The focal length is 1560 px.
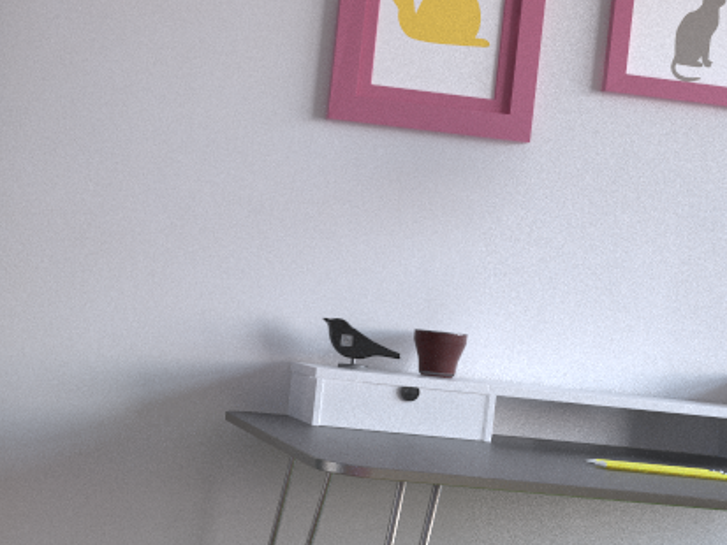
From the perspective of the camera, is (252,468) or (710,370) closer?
(252,468)

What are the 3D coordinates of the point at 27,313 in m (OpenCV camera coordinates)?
(-0.58, 0.07, 2.66)

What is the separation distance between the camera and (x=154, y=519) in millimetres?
2711

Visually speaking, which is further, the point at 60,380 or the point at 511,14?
the point at 511,14

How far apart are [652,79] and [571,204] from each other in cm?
27

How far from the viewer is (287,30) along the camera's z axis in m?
2.77

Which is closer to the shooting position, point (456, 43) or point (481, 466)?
point (481, 466)

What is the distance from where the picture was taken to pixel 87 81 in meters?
2.68

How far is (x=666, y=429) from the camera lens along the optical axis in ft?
9.62

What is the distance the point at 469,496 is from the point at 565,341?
332 millimetres

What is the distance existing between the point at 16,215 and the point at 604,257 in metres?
1.07

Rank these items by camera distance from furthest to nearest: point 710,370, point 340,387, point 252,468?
point 710,370, point 252,468, point 340,387

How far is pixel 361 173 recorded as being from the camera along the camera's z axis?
2.81 metres

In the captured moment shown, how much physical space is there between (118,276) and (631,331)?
0.95 m

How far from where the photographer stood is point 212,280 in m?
2.74

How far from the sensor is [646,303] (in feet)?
9.65

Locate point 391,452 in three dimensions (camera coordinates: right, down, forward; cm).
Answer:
(4, 26, 222)

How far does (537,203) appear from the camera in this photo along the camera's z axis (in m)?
2.89

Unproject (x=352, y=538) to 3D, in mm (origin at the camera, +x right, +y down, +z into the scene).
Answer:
(-19, 479, 2801)

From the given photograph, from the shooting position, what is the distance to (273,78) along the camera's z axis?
2.77m

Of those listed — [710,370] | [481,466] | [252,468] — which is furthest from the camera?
[710,370]

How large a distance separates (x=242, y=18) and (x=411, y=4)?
0.30m

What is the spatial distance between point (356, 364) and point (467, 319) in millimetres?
246
